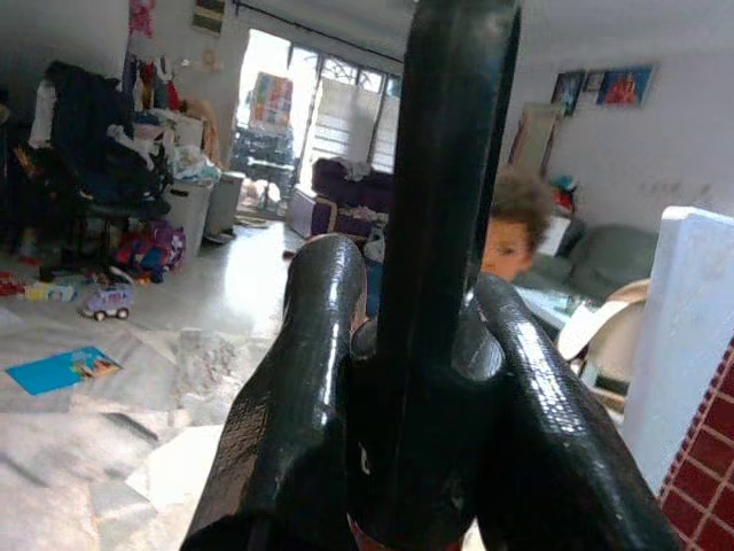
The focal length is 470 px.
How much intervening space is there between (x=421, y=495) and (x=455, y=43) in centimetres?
5.9

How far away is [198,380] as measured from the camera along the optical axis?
1.718 metres

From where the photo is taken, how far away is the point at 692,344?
29.58 inches

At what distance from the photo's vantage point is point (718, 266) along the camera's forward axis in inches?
29.95

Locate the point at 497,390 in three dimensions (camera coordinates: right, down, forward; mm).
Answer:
(16, 15, 61)

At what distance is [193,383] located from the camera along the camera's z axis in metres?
1.688

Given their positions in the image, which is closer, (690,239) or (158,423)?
(690,239)

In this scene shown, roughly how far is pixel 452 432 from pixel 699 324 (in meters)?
0.868

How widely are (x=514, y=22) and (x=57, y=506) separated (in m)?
1.433

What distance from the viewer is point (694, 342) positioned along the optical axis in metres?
0.751

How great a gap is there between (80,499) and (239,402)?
1.392 m

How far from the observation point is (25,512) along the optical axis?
1.085 meters

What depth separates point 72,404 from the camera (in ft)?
4.738

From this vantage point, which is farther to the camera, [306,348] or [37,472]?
[37,472]

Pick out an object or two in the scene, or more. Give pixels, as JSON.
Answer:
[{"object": "broom handle", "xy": [443, 173]}]

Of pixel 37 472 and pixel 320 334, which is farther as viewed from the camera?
pixel 37 472

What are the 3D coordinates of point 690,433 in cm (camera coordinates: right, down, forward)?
(44.6, 22.1, 64.8)

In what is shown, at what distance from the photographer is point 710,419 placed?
24.53 inches
